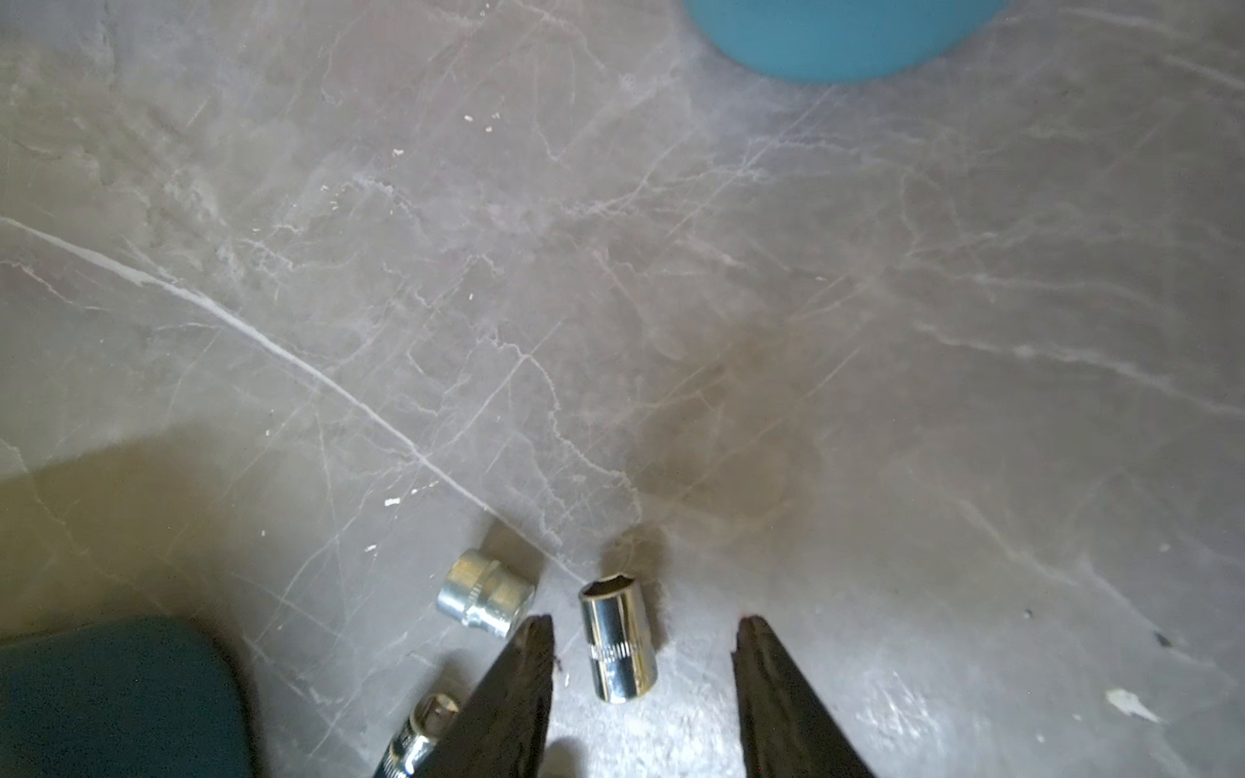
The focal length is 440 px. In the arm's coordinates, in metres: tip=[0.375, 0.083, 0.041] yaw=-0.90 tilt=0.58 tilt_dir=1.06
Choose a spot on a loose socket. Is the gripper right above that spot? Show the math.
Loose socket: at (616, 667)
Spot straight below the gripper: (659, 584)
Gap right in the picture ≈ -0.009 m
Gap up in the picture ≈ -0.017 m
Picture right, in the arm's axes = (cos(yaw), sin(yaw)) = (cos(-0.90), sin(-0.90)) = (0.622, -0.783)
Picture up, in the arm's axes = (-sin(yaw), cos(yaw)) = (0.783, 0.622)
Move = gap right × picture right + gap up × picture up = -0.009 × (0.622, -0.783) + (-0.017) × (0.783, 0.622) = (-0.019, -0.004) m
Target = tip + move = (0.375, 0.083) + (-0.019, -0.004) = (0.356, 0.079) m
Length of the move = √((-0.019)² + (-0.004)²) = 0.019 m
Lined up (within 0.02 m)? 0.019 < 0.02, so yes
